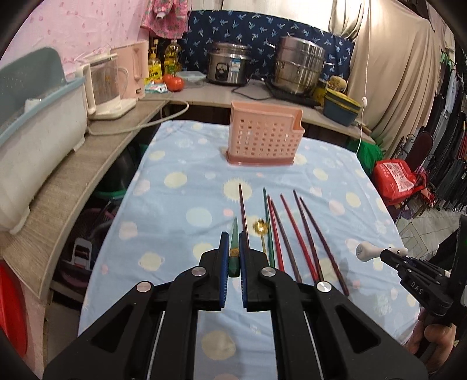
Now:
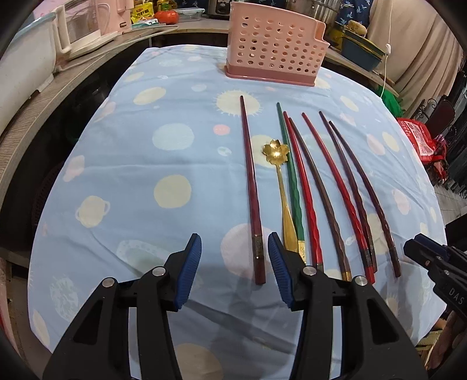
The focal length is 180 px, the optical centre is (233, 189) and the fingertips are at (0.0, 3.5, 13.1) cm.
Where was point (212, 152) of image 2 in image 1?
[223, 228]
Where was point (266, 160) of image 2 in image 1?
[255, 232]
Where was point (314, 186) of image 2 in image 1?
[284, 245]
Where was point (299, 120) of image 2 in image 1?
[278, 200]
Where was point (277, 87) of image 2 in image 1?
[264, 172]
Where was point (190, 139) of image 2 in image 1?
[210, 220]
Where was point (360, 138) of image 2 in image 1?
[323, 206]
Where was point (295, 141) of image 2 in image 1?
[273, 217]
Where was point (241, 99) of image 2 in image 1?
[239, 187]
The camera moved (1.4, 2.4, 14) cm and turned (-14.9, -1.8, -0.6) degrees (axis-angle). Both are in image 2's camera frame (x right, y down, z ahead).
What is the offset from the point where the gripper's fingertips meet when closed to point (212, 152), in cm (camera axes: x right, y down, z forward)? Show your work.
In image 1: (223, 228)
Lens distortion: too large to triangulate
Estimated depth ≈ 18.2 cm
Right of the camera = (x - centre x) × depth / focal length = (212 - 233) × 18.2 / 180 = -2.1 cm
Down from the camera = (y - centre y) × depth / focal length = (152 - 189) × 18.2 / 180 = -3.7 cm
From the fingertips = (right, down, depth) - fingertips = (-2.1, -3.7, 18.2) - (0.0, 3.5, 13.1) = (-2.1, -7.2, 5.1) cm
If I closed now, would that point be between the fingertips? no
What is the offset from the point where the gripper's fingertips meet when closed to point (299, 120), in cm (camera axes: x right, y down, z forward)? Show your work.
In image 1: (278, 200)
Lens distortion: too large to triangulate
Estimated depth ≈ 22.8 cm
Right of the camera ≈ 9.2 cm
Down from the camera ≈ -9.7 cm
From the fingertips = (right, down, depth) - fingertips = (9.2, -9.7, 22.8) - (0.0, 3.5, 13.1) = (9.2, -13.2, 9.7) cm
If I closed now, would that point be between the fingertips? no
